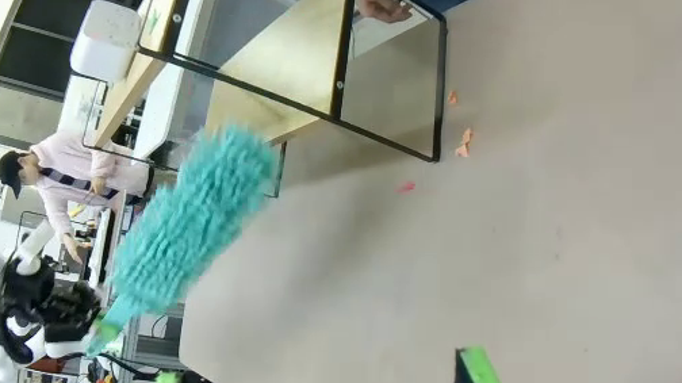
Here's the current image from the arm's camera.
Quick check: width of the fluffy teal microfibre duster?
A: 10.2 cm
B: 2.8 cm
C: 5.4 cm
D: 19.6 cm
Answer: A
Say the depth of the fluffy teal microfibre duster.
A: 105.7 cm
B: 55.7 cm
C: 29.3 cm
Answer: B
